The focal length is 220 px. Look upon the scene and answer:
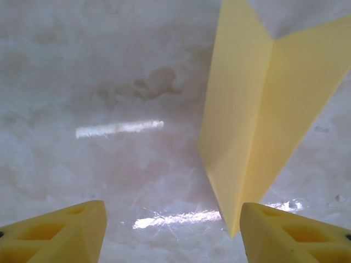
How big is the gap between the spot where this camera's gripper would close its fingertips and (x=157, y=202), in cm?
12.7

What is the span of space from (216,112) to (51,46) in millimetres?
170

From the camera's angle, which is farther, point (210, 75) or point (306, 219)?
point (210, 75)

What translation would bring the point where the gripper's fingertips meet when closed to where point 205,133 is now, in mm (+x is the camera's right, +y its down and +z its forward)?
(31, -34, 115)

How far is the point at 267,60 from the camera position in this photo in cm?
20.1

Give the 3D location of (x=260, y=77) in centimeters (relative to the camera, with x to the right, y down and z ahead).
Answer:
(8.3, -5.3, 20.3)

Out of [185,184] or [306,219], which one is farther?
[185,184]

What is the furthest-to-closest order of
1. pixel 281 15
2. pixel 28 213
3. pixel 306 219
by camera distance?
pixel 28 213 → pixel 281 15 → pixel 306 219

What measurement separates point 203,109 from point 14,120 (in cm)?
18.6

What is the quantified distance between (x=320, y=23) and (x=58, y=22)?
245 millimetres

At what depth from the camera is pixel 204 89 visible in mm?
205

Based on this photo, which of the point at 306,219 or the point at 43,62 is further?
the point at 43,62

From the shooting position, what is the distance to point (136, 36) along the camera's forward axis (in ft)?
0.663

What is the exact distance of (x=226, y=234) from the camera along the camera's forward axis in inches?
8.53

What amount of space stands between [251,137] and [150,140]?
0.097 meters

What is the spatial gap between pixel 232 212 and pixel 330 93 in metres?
0.147

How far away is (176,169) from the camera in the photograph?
21.2 cm

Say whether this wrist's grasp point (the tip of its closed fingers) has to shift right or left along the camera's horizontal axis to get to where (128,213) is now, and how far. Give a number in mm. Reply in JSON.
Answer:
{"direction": "left", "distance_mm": 45}

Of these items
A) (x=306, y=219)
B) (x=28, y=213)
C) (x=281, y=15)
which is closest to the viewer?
(x=306, y=219)

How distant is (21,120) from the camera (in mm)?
211

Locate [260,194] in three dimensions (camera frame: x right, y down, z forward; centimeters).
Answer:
(8.8, 6.0, 21.2)

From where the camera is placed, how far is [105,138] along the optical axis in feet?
0.692

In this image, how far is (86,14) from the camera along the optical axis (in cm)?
20.1

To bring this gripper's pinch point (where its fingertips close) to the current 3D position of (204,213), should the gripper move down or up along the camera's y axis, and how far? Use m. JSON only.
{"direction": "down", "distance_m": 0.047}

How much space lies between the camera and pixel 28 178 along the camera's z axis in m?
0.216

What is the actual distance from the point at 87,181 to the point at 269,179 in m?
0.180

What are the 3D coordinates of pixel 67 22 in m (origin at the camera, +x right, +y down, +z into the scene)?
(-0.099, -0.105, 0.202)
